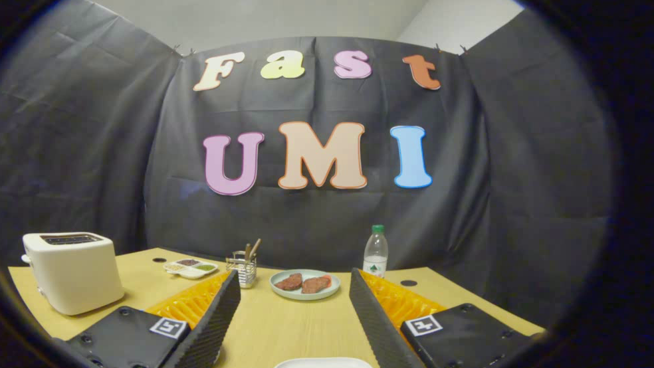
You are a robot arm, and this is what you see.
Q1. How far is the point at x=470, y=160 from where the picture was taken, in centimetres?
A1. 88.1 centimetres.

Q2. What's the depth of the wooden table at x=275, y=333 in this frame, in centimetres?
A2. 32.0 centimetres.

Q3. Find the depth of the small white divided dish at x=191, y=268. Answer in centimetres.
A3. 57.4 centimetres.

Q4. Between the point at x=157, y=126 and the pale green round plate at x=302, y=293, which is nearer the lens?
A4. The pale green round plate at x=302, y=293.

